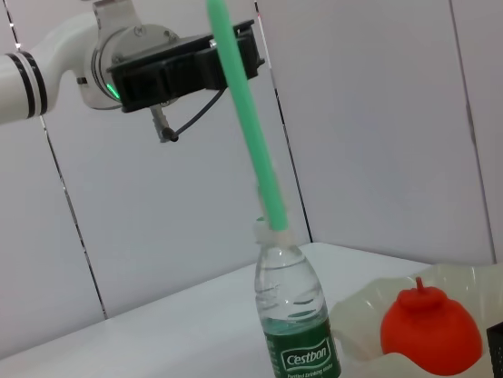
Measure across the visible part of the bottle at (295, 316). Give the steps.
True size ≈ 5.8 cm
Edge pixels: (261, 325), (327, 309)
Size in the image = √((327 - 261)² + (325 - 309)²) = 68 px
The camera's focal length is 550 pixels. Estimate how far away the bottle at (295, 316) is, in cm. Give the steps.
Distance from the camera = focal length × true size / size in the image = 550 × 5.8 / 68 = 46.9 cm
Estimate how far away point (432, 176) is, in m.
0.733
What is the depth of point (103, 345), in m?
0.783
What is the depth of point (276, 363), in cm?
47.6
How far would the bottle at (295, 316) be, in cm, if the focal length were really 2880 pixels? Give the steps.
Distance from the camera = focal length × true size / size in the image = 2880 × 5.8 / 68 = 245.6 cm
